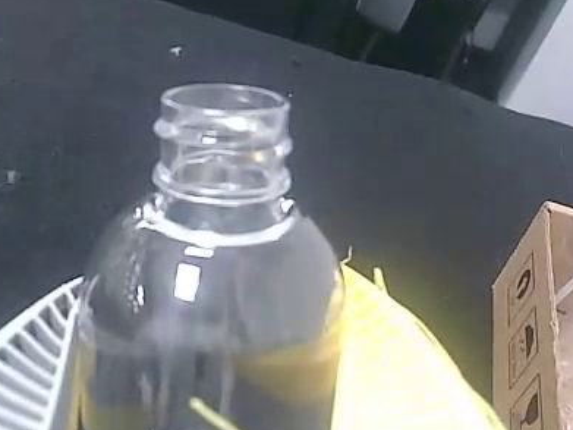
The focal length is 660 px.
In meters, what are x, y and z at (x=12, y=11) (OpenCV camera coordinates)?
(-0.172, -0.129, 0.398)

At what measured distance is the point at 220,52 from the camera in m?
0.42

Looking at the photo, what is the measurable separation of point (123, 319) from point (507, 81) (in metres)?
1.67

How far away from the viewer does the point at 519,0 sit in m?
1.52

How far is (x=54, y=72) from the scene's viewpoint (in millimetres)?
361

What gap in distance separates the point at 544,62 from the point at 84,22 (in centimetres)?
149.3

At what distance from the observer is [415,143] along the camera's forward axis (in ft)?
1.31

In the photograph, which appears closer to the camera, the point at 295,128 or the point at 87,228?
the point at 87,228

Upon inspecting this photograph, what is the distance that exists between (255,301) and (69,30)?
0.35m

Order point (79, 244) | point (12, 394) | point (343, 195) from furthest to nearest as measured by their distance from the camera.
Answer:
1. point (343, 195)
2. point (79, 244)
3. point (12, 394)

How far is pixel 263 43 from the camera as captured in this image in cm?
44.6

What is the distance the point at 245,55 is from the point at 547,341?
0.854 feet

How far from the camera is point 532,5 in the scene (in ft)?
5.00

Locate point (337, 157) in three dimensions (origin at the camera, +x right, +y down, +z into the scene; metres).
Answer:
(0.028, -0.031, 0.371)

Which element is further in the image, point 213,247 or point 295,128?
point 295,128

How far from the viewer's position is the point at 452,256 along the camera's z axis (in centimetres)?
33.6

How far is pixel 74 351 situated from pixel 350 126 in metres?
0.31

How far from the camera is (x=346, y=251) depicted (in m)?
0.32

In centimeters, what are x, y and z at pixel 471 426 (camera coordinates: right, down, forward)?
(2.3, 2.7, 9.2)

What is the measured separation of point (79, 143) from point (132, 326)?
0.805 ft

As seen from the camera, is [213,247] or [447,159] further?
[447,159]

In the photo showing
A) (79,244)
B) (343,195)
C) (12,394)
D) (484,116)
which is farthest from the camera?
(484,116)

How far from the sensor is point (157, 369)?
0.10 meters
